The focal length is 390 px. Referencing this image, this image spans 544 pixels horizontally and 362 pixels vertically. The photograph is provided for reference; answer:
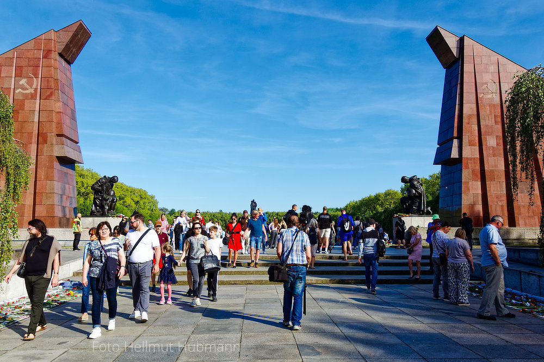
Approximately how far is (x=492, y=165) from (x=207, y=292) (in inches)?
710

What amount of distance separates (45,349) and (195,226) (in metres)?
3.73

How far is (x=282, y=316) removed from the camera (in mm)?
7004

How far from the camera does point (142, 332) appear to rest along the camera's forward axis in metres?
5.91

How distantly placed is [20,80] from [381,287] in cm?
2084

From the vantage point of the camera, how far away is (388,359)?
464cm

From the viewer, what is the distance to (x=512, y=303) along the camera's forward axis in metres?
8.30

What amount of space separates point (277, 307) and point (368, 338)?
258 cm

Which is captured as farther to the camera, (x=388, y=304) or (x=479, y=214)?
(x=479, y=214)

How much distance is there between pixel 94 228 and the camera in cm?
699

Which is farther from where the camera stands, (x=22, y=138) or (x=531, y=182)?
(x=22, y=138)

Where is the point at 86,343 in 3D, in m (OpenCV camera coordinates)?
(-2.55, 2.23, 5.41)

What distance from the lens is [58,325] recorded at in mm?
6488

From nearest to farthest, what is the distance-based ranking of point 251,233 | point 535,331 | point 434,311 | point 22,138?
point 535,331, point 434,311, point 251,233, point 22,138

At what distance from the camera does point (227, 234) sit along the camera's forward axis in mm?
13070

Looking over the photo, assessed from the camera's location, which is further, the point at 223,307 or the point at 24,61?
the point at 24,61

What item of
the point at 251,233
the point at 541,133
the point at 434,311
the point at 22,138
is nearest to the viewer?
the point at 434,311

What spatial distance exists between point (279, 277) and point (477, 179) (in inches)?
734

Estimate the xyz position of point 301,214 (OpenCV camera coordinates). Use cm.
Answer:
(111, 128, 1474)

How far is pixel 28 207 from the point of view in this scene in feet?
65.8

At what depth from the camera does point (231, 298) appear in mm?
8914

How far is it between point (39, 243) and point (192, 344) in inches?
112

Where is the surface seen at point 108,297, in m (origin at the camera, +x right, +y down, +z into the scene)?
(-2.52, 1.79, 6.05)
